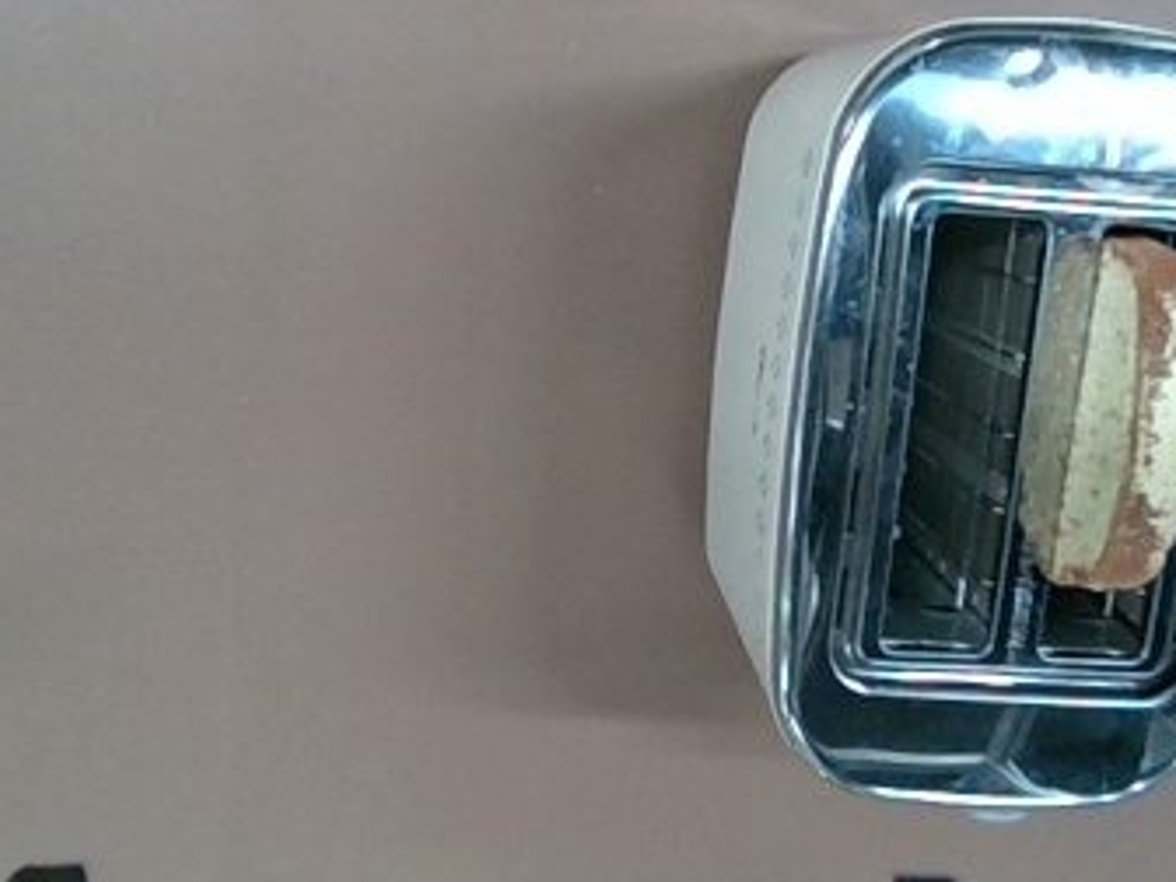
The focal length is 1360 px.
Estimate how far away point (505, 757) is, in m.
0.621
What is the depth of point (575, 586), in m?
0.606
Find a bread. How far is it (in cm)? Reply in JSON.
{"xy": [1118, 379], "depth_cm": 38.3}
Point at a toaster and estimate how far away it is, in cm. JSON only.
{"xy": [922, 176], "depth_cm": 39.7}
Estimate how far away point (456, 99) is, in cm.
55.8
